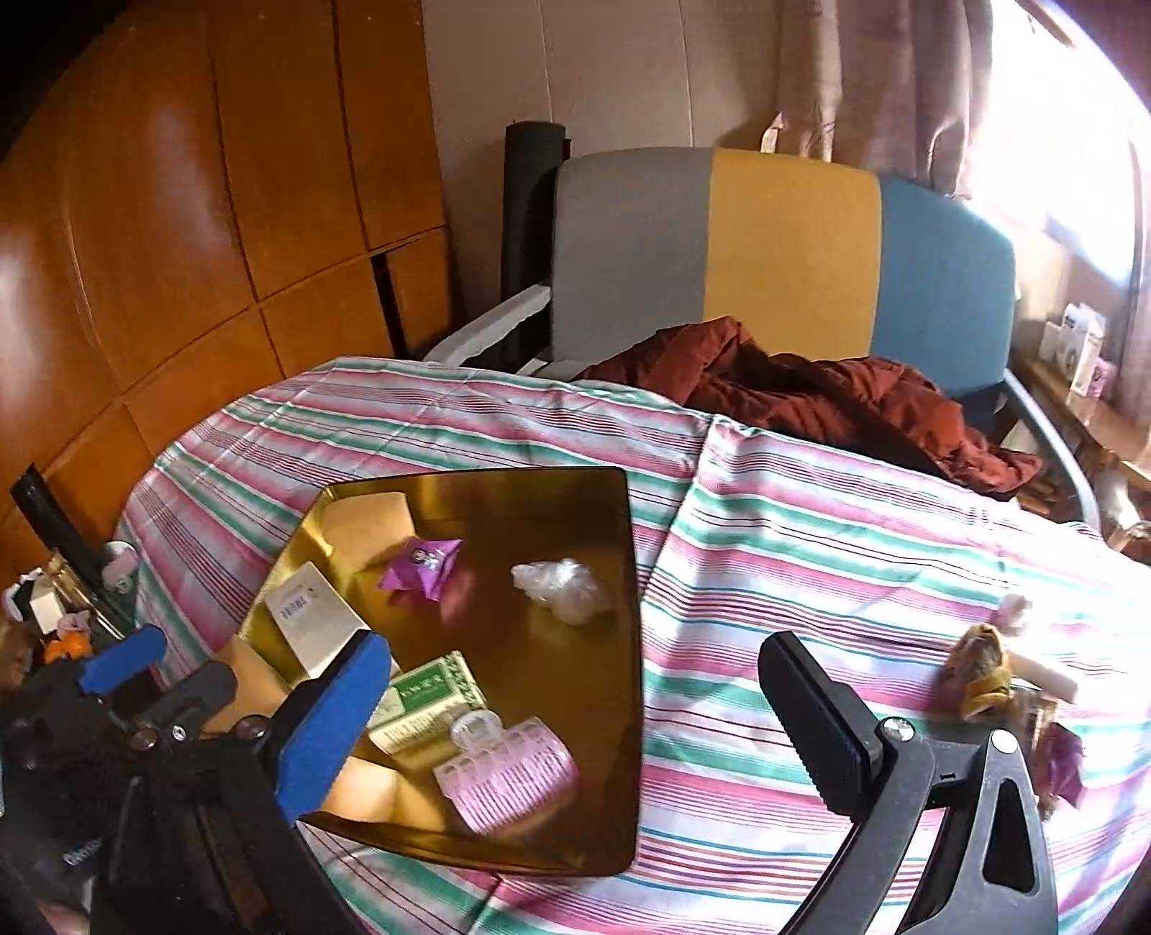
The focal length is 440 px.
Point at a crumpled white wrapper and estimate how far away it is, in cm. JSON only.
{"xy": [561, 589], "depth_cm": 28.3}
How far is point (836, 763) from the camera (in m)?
0.06
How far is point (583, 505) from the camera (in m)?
0.36
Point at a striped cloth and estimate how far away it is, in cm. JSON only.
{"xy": [828, 504], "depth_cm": 36.4}
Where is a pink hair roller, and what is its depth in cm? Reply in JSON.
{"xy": [509, 779], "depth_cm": 18.3}
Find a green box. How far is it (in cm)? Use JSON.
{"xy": [425, 697], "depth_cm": 22.5}
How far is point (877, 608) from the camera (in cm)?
27.8
